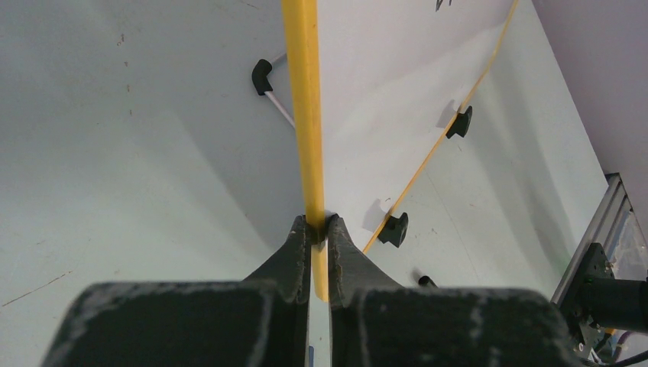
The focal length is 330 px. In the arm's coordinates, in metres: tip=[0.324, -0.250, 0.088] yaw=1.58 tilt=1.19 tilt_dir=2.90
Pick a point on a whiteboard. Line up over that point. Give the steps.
Whiteboard: at (406, 51)
Spot straight below the gripper: (255, 238)
Gap right in the image ~ 0.013 m
Gap up in the image ~ 0.068 m
Image right, in the arm's axes = (cos(yaw), sin(yaw)) = (cos(1.58), sin(1.58)) = (-0.009, 1.000)
Image up, in the arm's axes = (-sin(yaw), cos(yaw)) = (-1.000, -0.009)
Move = gap right * image right + gap up * image up = 0.013 * (-0.009, 1.000) + 0.068 * (-1.000, -0.009) = (-0.068, 0.012) m
Target = tip + move = (0.324, -0.250) + (-0.068, 0.012) = (0.256, -0.238) m
Distance to move = sqrt((-0.068)**2 + 0.012**2) = 0.069 m
Lined up before the move (within 0.02 m)? 0.069 >= 0.02, so no
